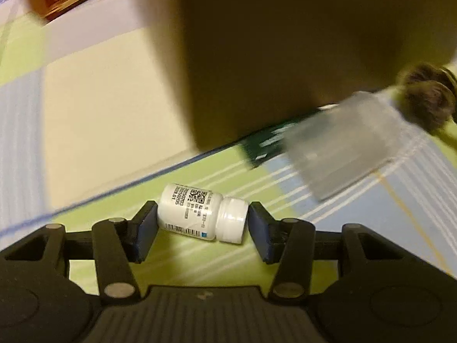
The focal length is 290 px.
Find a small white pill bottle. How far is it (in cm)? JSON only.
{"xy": [203, 213], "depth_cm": 14.3}
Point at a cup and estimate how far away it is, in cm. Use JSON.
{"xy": [342, 142], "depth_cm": 17.0}
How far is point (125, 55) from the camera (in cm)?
26.9
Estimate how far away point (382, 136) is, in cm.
18.0
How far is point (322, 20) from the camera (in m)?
0.138
